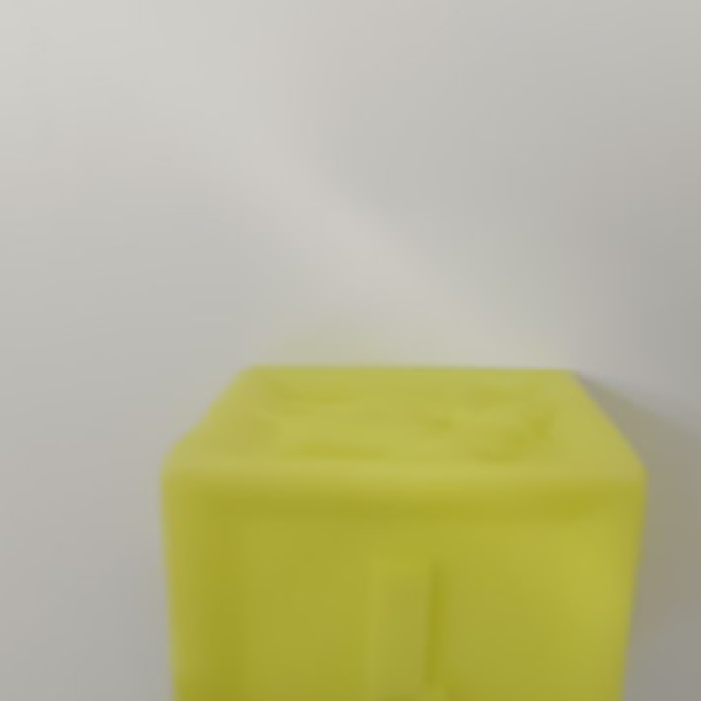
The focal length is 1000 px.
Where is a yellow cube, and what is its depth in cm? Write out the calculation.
Location: (404, 545)
Endpoints: (172, 615), (626, 630)
Apparent size = √((626 - 172)² + (630 - 615)²) = 454 px
Real size ≈ 5.6 cm
Depth = focal length · real size / apparent size = 1000 · 5.6 / 454 = 12.3 cm
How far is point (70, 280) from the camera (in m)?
0.160
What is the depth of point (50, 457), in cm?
16.8
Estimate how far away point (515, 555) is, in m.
0.121
